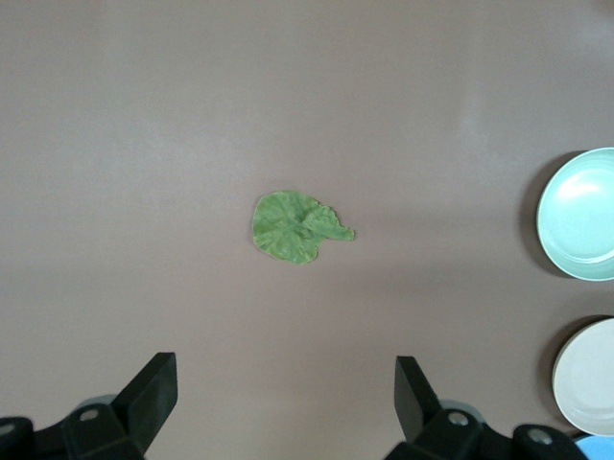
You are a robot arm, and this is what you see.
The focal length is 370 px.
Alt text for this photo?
A green leaf lies on a plain surface between a robot gripper and some dishes at the right edge.
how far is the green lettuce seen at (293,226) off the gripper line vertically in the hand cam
Target offset 3.9 cm up.
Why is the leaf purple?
It isn't purple; it's green.
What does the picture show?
It shows a green leaf on a greyish-beige surface, with black gripper fingers at the bottom and turquoise, white and blue dishes partly visible at the right.
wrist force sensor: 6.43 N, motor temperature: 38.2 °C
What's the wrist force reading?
The wrist force sensor reads 6.43 N.
